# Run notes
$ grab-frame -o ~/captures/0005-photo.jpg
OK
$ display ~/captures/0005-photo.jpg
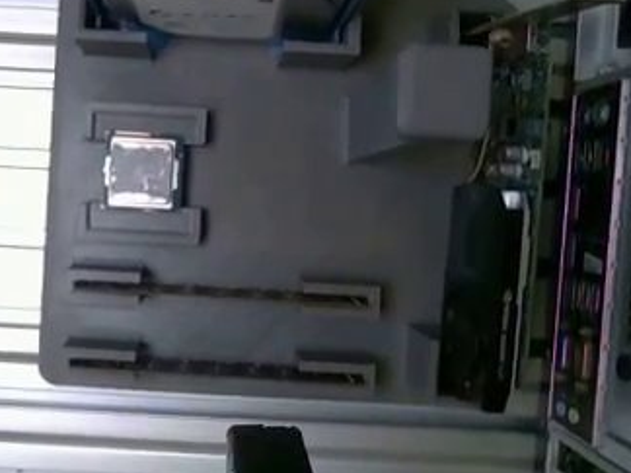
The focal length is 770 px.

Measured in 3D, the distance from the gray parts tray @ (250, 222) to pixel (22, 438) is 155 millimeters.
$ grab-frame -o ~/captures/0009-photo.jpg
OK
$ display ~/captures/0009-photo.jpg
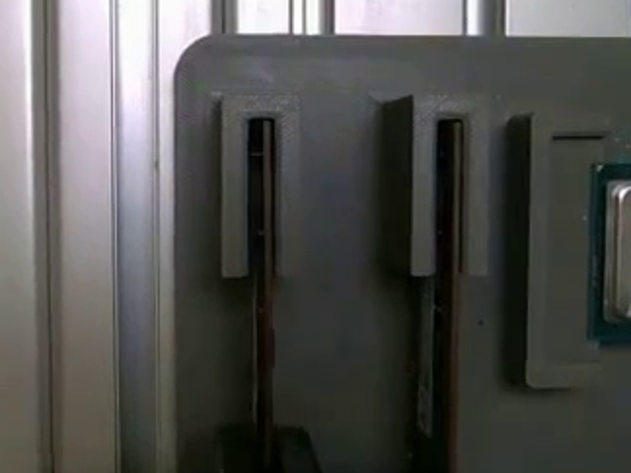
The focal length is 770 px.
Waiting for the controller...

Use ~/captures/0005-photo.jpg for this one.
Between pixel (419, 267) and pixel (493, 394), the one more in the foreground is pixel (493, 394).
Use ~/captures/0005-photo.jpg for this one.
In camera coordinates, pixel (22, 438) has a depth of 366 millimeters.
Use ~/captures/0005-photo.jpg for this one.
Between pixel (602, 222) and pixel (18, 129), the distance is 271 millimeters.
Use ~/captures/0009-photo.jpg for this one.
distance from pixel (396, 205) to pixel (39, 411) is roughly 91 millimeters
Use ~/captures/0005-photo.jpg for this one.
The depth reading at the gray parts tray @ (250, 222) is 368 millimeters.
